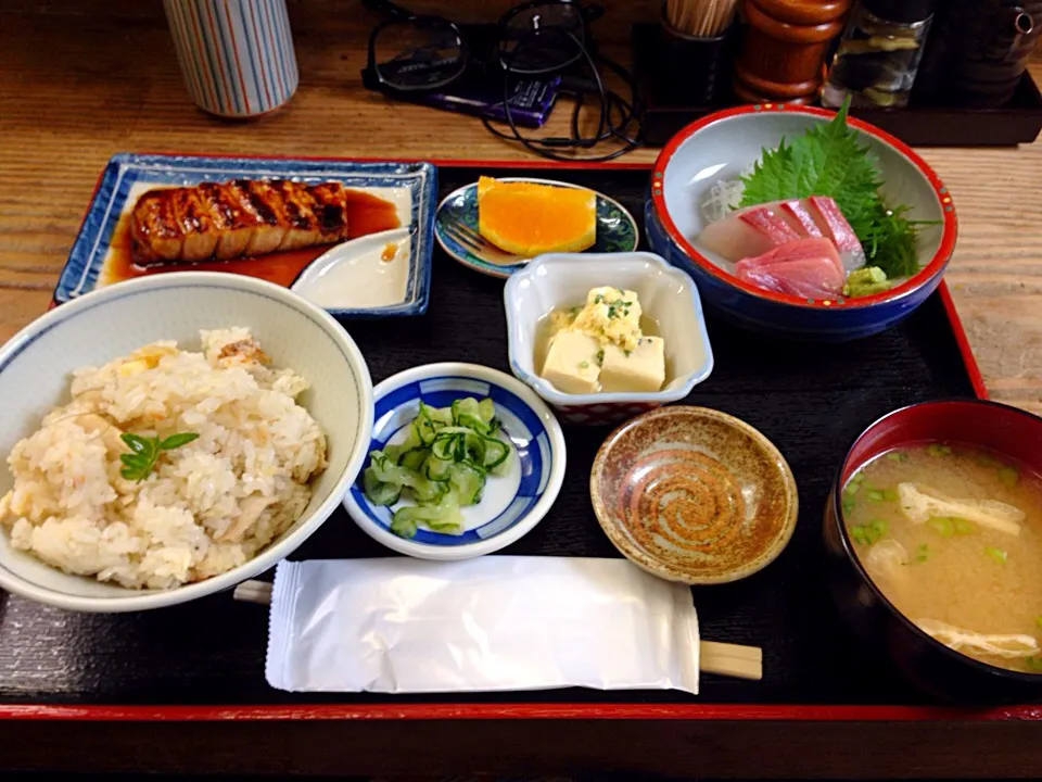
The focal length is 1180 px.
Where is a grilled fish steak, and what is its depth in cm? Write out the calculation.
Pixel: (234, 221)
Opposite edges: (130, 229), (345, 210)
Size in pixels = √((345 − 130)² + (229 − 210)²) = 216 px
True size ≈ 10.7 cm
Distance from the camera = focal length × true size / size in pixels = 1180 × 10.7 / 216 = 58.5 cm
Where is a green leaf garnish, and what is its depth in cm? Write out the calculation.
Pixel: (841, 184)
Opposite edges: (778, 144), (917, 257)
Size in pixels = √((917 − 778)² + (257 − 144)²) = 179 px
True size ≈ 9.0 cm
Distance from the camera = focal length × true size / size in pixels = 1180 × 9.0 / 179 = 59.3 cm
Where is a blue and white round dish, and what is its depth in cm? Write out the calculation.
Pixel: (498, 493)
Opposite edges: (348, 491), (563, 452)
Size in pixels = √((563 − 348)² + (491 − 452)²) = 219 px
True size ≈ 9.3 cm
Distance from the camera = focal length × true size / size in pixels = 1180 × 9.3 / 219 = 50.1 cm
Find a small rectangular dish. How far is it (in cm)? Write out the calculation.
Pixel: (282, 267)
Opposite edges: (84, 218), (432, 231)
Size in pixels = √((432 − 84)² + (231 − 218)²) = 348 px
True size ≈ 17.6 cm
Distance from the camera = focal length × true size / size in pixels = 1180 × 17.6 / 348 = 59.7 cm
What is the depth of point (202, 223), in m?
0.576
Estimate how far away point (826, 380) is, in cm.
54.1
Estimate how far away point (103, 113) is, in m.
0.717
